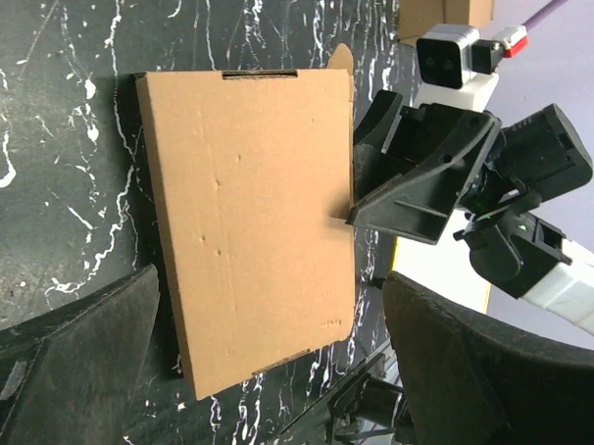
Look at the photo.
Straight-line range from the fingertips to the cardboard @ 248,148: 111 millimetres.
